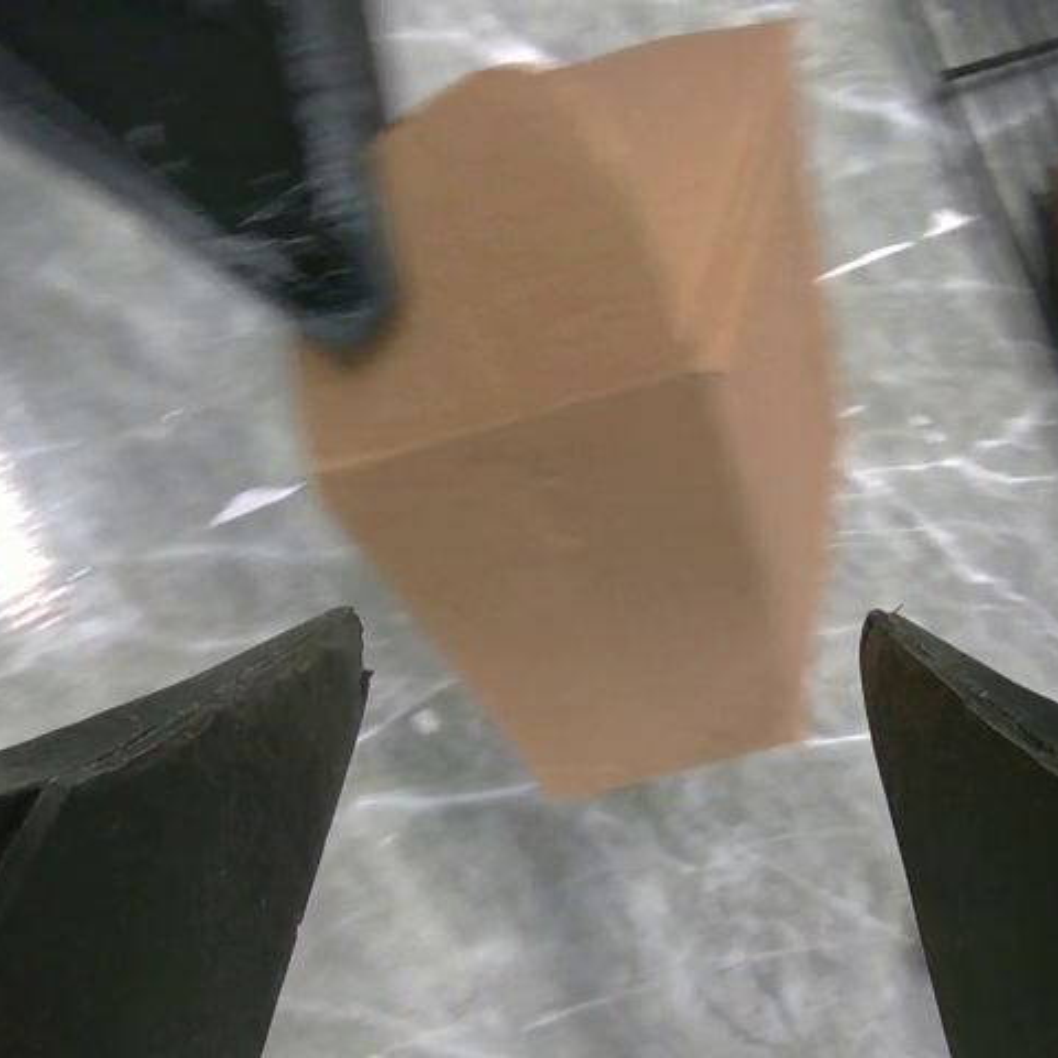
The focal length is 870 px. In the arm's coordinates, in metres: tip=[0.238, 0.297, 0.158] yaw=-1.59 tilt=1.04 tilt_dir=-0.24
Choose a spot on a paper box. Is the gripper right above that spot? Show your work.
Paper box: pixel (576, 452)
Where the gripper would land: (602, 631)
Error right in the image: about -0.012 m
Error up in the image: about 0.026 m
Image right, in the arm's axes = (cos(yaw), sin(yaw)) = (cos(-1.59), sin(-1.59)) = (-0.019, -1.000)
Image up, in the arm's axes = (-sin(yaw), cos(yaw)) = (1.000, -0.019)
Move = error right * image right + error up * image up = -0.012 * (-0.019, -1.000) + 0.026 * (1.000, -0.019) = (0.026, 0.012) m
New position = tip + move = (0.238, 0.297) + (0.026, 0.012) = (0.264, 0.309) m
Length of the move = sqrt(0.026^2 + 0.012^2) = 0.029 m
Lined up (within 0.02 m)? 0.029 >= 0.02, so no
